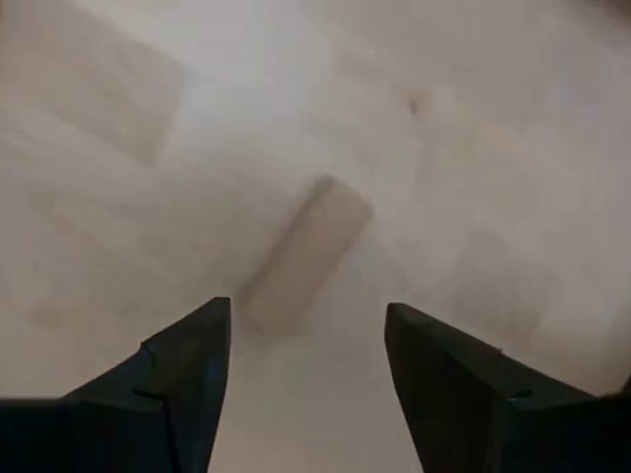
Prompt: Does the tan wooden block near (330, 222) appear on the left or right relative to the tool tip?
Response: Right.

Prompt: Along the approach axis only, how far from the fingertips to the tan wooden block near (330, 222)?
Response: 10.1 cm.

